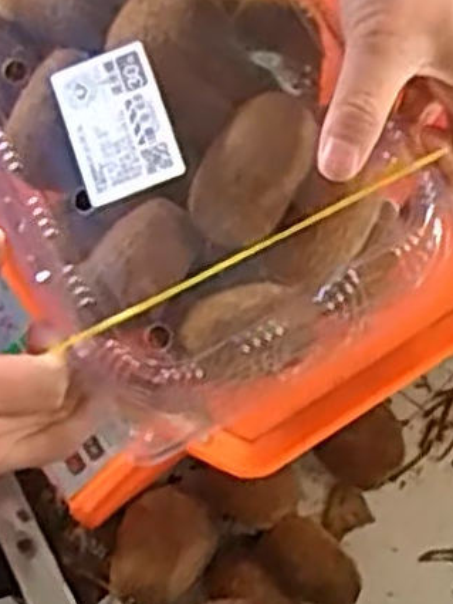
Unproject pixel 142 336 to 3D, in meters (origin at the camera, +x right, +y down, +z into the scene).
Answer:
(-0.032, 0.013, 0.399)

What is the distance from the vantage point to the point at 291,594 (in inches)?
21.37

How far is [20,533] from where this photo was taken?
1.864 ft

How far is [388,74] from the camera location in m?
0.383

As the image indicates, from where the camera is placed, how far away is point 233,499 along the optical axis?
22.01 inches

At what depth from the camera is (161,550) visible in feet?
1.802

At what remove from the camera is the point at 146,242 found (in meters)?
0.419

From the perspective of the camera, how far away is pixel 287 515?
1.827 feet

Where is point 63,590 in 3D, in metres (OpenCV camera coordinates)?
(-0.088, 0.156, 0.565)

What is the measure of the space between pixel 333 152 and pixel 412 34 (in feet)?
0.179

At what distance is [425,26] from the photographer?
387 mm

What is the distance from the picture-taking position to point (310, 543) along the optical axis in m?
0.555

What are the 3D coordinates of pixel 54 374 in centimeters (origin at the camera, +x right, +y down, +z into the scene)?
(-6.8, 2.9, 41.4)
